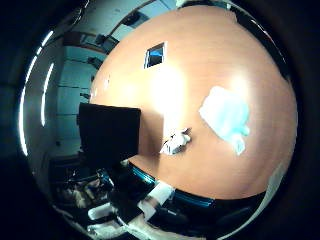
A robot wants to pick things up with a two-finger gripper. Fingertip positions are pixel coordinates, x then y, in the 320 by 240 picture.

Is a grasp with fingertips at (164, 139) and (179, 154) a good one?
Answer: Yes

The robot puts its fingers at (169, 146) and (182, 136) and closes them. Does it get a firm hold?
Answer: No

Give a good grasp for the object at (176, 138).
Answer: [[168, 137], [183, 147]]

